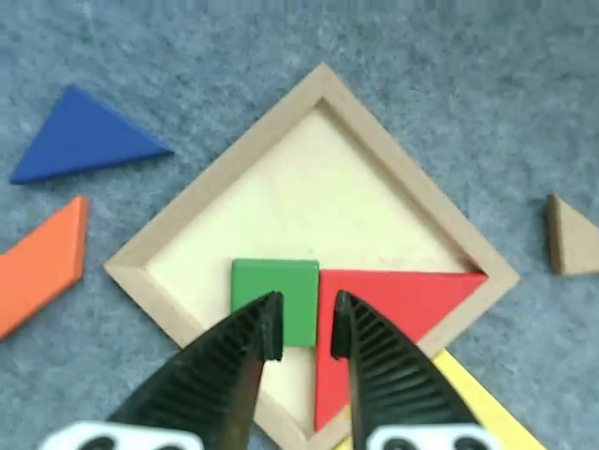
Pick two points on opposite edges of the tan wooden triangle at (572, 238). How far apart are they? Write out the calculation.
Physical size ~ 2.7 cm
Edge pixels: (572, 207), (572, 275)
Size in pixels = 275 - 207 = 68 px
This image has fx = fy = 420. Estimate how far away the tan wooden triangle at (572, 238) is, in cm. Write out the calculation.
Depth = focal length * physical size / size in pixels = 420 * 2.7 / 68 = 16.7 cm
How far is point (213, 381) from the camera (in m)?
0.088
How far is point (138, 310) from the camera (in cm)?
17.9
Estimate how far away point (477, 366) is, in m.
0.182
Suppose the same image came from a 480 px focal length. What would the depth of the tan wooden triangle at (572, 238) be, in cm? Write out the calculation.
Depth = focal length * physical size / size in pixels = 480 * 2.7 / 68 = 19.1 cm
